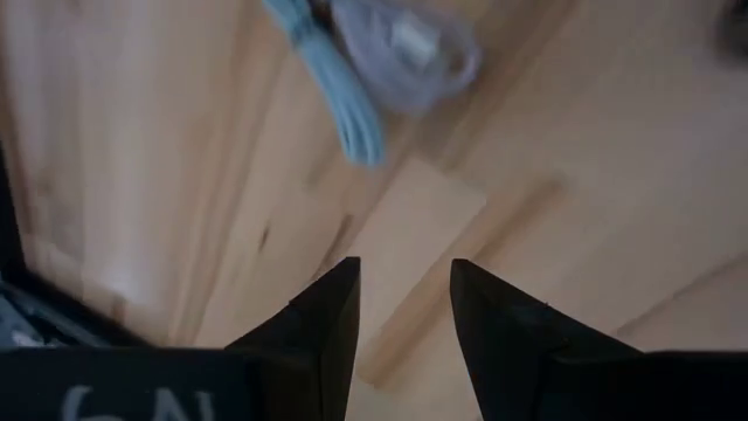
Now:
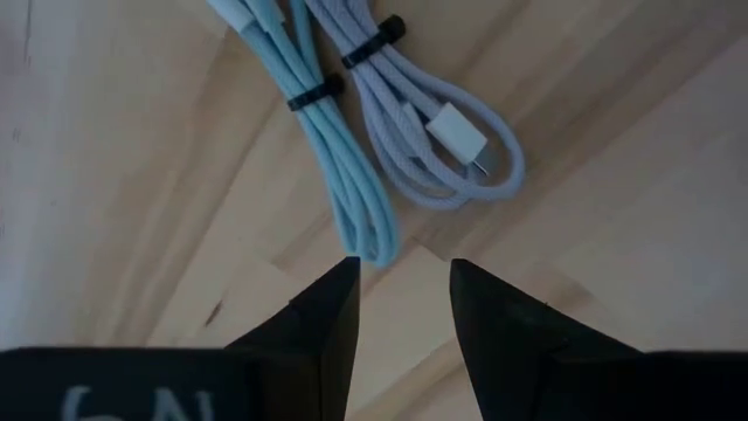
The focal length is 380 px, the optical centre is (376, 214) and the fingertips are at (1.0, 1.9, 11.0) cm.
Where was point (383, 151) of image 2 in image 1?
[364, 65]
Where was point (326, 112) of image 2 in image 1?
[320, 43]
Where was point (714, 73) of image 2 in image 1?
out of view
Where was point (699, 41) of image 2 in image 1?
out of view
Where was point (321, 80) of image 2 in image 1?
[308, 9]
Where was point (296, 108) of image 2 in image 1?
[296, 42]
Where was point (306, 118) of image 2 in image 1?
[307, 52]
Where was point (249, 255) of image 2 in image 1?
[285, 180]
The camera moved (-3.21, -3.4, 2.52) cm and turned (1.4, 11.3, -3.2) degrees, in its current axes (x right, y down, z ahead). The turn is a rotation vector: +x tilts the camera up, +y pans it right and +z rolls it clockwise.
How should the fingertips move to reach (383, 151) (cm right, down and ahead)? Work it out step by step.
Match in image 1: (364, 65)
Lens distortion: small
Corrected for the turn = (364, 65) rotated by (-1.4, -11.3, 3.2) degrees = (296, 70)
Disparity in x = 296 - 383 = -87 px
Pixels from centre = 296 - 376 = -80 px
Depth = (focal length * move right - pixels from centre * move ahead) / disparity = (380 * (-3.21) - (-80) * 2.52) / (-87) = (-1219.8 - (-201.6)) / (-87) = -1018.2 / (-87) = 11.7 cm
Right of the camera = (x - centre x) * depth / focal length = (383 - 376) * 11.7 / 380 = 0.2 cm
Down from the camera = (y - centre y) * depth / focal length = (151 - 214) * 11.7 / 380 = -1.9 cm
Offset = (right, down, depth) - fingertips = (0.2, -1.9, 11.7) - (1.0, 1.9, 11.0) = (-0.8, -3.8, 0.7) cm
Between the fingers? no
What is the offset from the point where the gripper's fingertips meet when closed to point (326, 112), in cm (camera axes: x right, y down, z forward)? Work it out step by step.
Match in image 1: (320, 43)
Lens distortion: small
Corrected for the turn = (320, 43) rotated by (-1.4, -11.3, 3.2) degrees = (251, 41)
Disparity in x = 251 - 326 = -75 px
Pixels from centre = 251 - 376 = -125 px
Depth = (focal length * move right - pixels from centre * move ahead) / disparity = (380 * (-3.21) - (-125) * 2.52) / (-75) = (-1219.8 - (-315)) / (-75) = -904.8 / (-75) = 12.1 cm
Right of the camera = (x - centre x) * depth / focal length = (326 - 376) * 12.1 / 380 = -1.6 cm
Down from the camera = (y - centre y) * depth / focal length = (112 - 214) * 12.1 / 380 = -3.2 cm
Offset = (right, down, depth) - fingertips = (-1.6, -3.2, 12.1) - (1.0, 1.9, 11.0) = (-2.6, -5.1, 1.1) cm
Between the fingers? no
